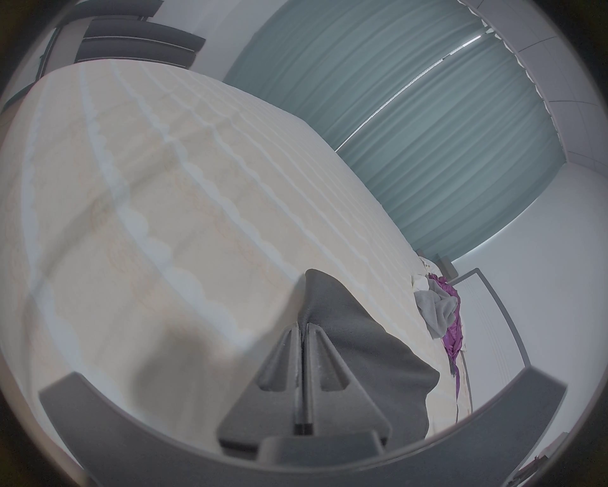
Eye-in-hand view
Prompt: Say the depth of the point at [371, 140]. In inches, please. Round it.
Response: 49in.

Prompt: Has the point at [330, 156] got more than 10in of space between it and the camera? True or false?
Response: True.

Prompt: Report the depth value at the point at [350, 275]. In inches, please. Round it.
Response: 9in.

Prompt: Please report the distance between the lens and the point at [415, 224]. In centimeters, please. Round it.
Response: 144cm.

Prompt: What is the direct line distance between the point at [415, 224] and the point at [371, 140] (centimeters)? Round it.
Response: 91cm.

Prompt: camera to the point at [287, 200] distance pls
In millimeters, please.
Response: 227mm.

